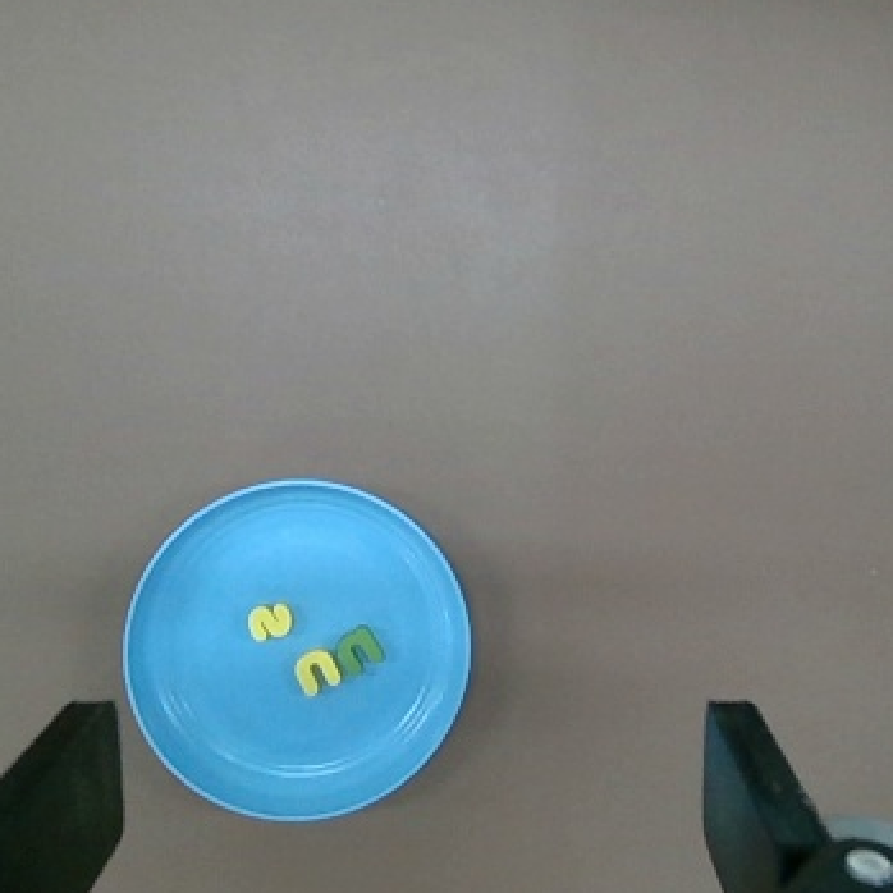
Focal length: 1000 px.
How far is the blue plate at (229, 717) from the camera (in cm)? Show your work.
True size ≈ 19.9 cm
Opposite edges: (124, 651), (469, 651)
Size in the image = 469 − 124 = 345 px
Depth = focal length × true size / size in the image = 1000 × 19.9 / 345 = 57.7 cm
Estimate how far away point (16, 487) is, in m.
0.58
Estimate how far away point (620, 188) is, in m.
0.61
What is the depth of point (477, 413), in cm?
60.4
